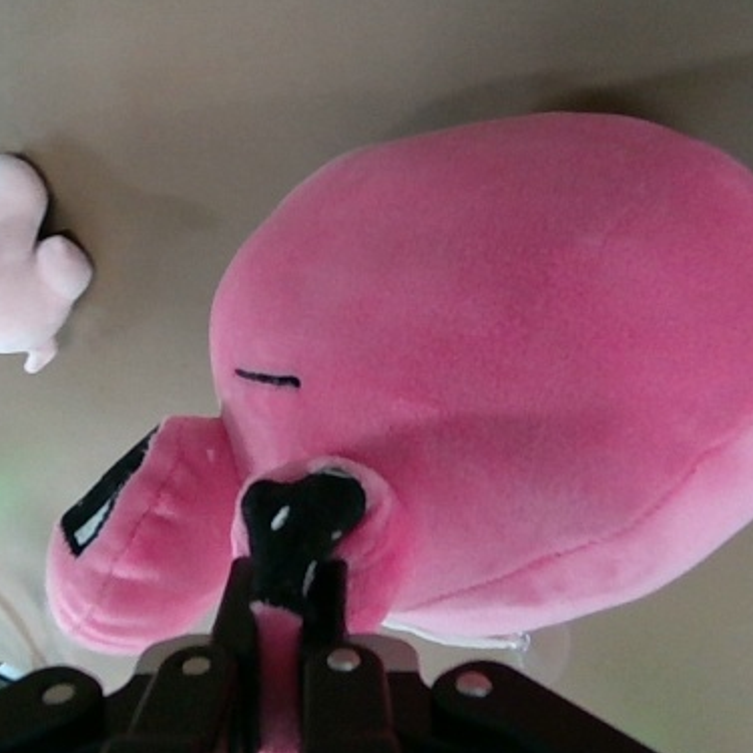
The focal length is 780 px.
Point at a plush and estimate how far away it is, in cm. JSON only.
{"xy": [551, 338], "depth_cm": 17.5}
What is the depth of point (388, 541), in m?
0.149
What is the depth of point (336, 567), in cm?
14.8
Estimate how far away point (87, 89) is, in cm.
41.1
